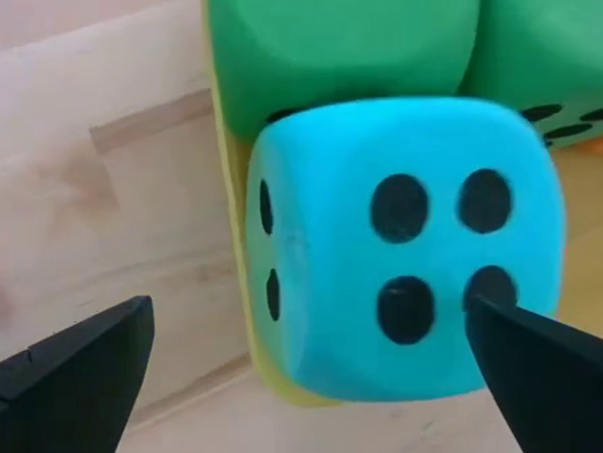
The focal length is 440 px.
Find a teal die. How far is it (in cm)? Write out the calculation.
Location: (404, 285)
Endpoints: (397, 99), (415, 398)
Apparent size = √((415 - 397)² + (398 - 99)²) = 300 px
Actual size ≈ 7.7 cm
Depth = focal length · actual size / apparent size = 440 · 7.7 / 300 = 11.3 cm
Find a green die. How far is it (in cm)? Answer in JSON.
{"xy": [337, 45], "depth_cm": 11.7}
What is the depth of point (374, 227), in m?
0.106
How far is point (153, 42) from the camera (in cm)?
19.3
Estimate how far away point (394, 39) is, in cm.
11.8
